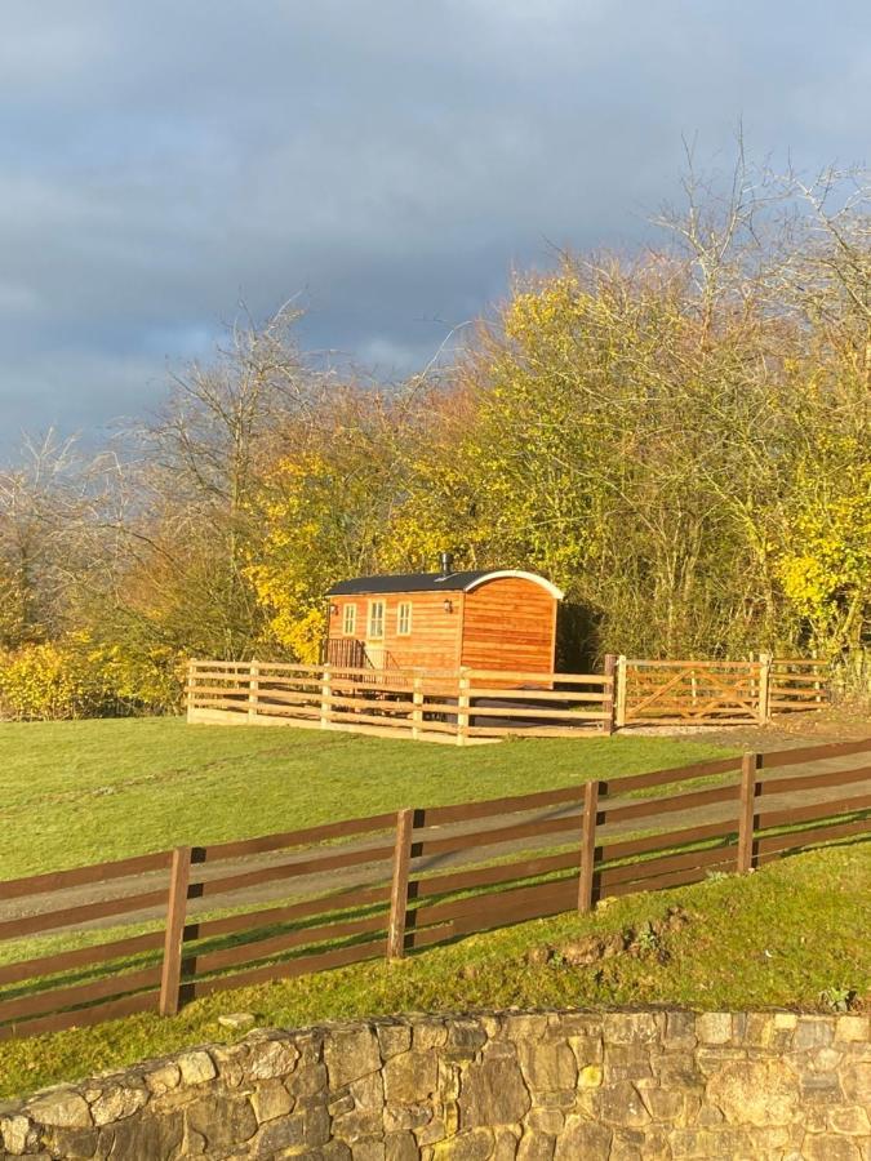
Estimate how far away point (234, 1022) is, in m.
6.551
